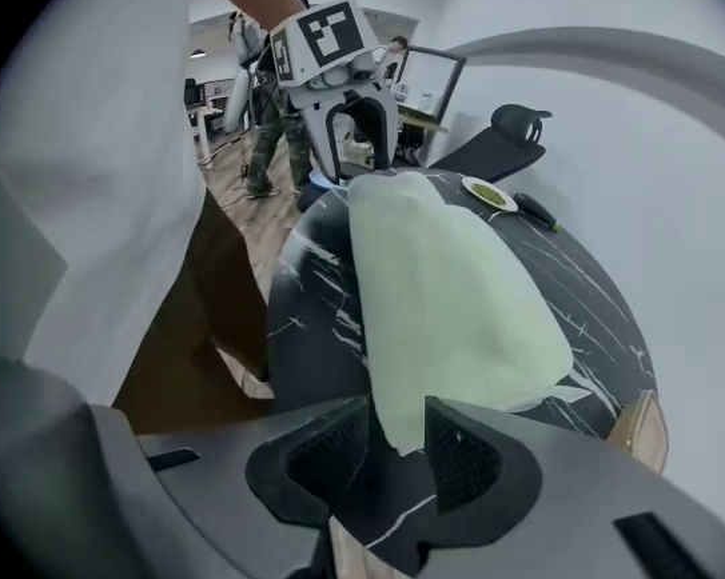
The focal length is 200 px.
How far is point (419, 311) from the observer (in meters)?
0.18

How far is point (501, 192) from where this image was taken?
43.1 cm

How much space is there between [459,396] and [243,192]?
6.640 feet

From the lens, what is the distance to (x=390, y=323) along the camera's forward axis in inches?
6.70

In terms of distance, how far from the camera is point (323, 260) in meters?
0.21

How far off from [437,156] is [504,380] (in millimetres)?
2292

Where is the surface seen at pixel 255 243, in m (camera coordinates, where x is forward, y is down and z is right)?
(1.204, -0.289, -0.670)

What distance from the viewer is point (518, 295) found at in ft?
0.68

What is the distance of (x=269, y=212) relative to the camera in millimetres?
1411

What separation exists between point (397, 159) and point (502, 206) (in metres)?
2.37

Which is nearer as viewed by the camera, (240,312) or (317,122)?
(317,122)

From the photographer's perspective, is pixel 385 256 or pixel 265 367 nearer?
pixel 385 256

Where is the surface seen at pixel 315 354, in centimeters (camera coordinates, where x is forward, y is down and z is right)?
(15.2, 5.0, -3.7)

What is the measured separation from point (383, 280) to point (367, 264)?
0.03 meters

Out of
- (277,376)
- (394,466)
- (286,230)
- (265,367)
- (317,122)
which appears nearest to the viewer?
(394,466)

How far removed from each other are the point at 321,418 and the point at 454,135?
2164 mm

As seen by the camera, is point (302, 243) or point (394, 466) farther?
point (302, 243)

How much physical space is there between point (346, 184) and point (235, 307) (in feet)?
0.97

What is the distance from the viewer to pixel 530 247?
30.4 cm

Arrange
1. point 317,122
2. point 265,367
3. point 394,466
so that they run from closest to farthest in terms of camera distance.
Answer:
point 394,466
point 317,122
point 265,367

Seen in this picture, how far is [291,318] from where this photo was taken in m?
0.17

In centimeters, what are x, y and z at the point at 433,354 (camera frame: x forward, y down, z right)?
(15.6, 5.5, 5.9)

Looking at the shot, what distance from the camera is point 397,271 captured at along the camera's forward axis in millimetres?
202
